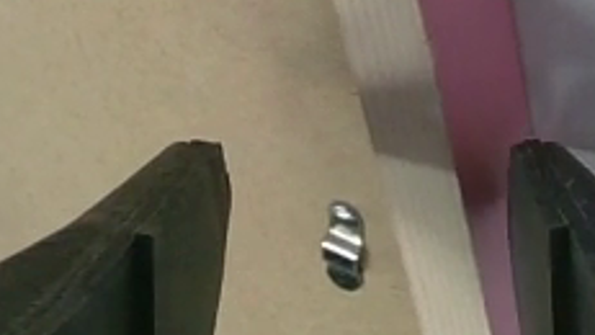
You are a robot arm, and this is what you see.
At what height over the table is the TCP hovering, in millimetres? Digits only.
19
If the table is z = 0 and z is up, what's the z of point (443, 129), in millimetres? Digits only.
16
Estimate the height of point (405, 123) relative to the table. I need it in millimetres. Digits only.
16
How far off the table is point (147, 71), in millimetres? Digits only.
0
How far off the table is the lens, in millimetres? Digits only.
108
